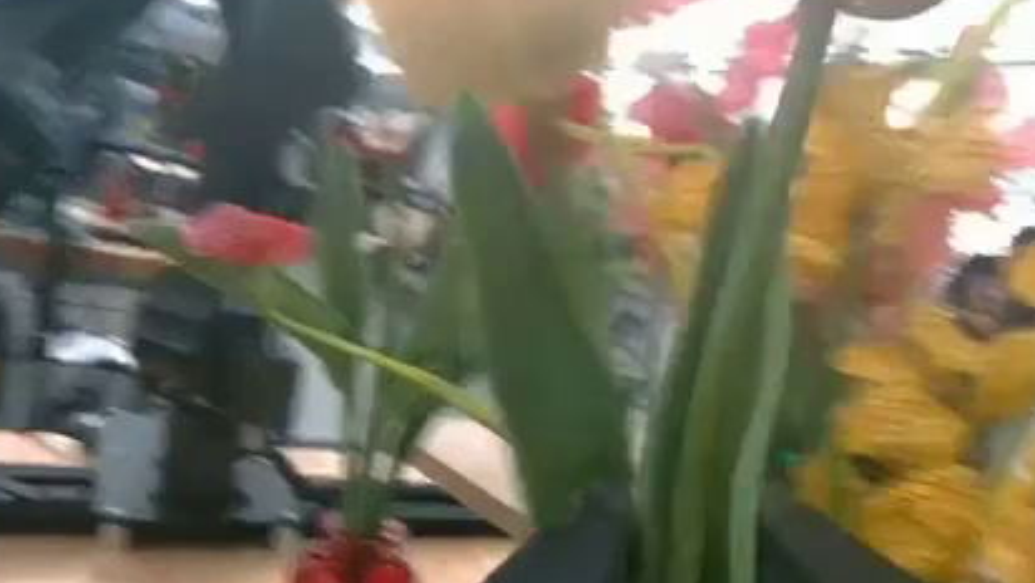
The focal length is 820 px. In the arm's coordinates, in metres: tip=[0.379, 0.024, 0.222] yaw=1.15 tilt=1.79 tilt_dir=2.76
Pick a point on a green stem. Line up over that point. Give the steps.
Green stem: at (712, 528)
Where the gripper would land: below the picture
Offset right in the picture ≈ 0.001 m
Offset up in the picture ≈ -0.017 m (measured parallel to the ground, though from here the point appears above the landing spot)
Picture right, in the arm's axes = (cos(yaw), sin(yaw)) = (cos(1.15), sin(1.15)) = (0.408, 0.913)
Picture up, in the arm's axes = (-sin(yaw), cos(yaw)) = (-0.913, 0.408)
Move = offset right × picture right + offset up × picture up = 0.001 × (0.408, 0.913) + (-0.017) × (-0.913, 0.408) = (0.016, -0.006) m
New position = tip + move = (0.379, 0.024) + (0.016, -0.006) = (0.395, 0.018) m
Length of the move = √(0.016² + (-0.006)²) = 0.017 m
Lined up to begin with (within 0.02 m)? 0.017 < 0.02, so yes
